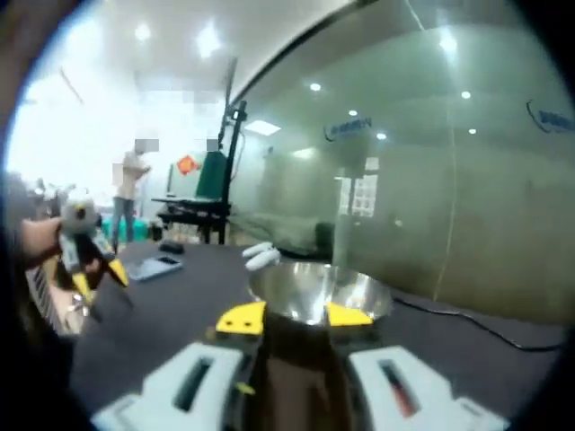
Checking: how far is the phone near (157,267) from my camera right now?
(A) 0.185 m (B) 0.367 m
B
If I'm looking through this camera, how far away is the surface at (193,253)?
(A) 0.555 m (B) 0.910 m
A
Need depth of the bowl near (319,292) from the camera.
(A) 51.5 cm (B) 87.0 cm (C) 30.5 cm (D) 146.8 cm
C
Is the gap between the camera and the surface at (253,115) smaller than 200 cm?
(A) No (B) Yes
B
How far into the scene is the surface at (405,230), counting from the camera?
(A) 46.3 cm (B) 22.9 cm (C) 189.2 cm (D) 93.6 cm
A
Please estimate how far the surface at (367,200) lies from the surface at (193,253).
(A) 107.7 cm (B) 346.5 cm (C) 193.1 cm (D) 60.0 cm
D
